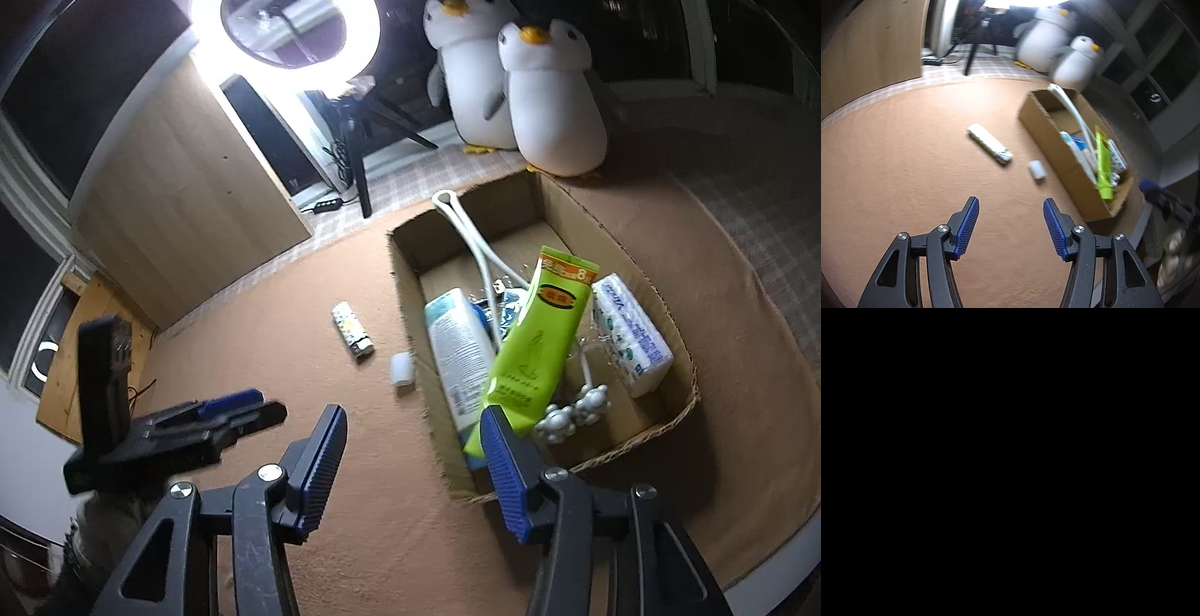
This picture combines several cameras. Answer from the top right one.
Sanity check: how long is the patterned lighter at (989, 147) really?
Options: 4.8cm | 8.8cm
8.8cm
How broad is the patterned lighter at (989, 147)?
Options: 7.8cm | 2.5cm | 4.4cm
2.5cm
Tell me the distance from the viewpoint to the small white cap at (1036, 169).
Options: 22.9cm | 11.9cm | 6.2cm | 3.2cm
22.9cm
